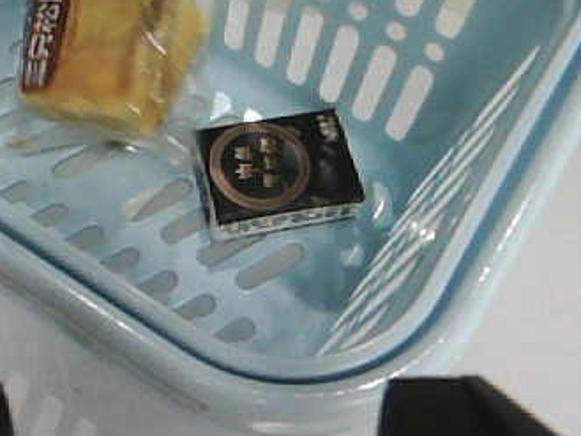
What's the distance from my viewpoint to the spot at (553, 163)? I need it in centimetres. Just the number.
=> 25.5
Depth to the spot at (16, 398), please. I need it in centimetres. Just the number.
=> 38.5
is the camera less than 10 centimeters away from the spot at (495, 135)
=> No
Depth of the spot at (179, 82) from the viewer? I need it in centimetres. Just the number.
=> 41.4
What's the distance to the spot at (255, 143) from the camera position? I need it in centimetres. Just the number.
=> 42.1
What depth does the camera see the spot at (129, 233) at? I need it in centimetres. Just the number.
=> 42.0
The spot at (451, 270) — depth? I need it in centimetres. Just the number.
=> 23.6
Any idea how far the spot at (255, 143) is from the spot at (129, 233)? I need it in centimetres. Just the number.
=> 7.5
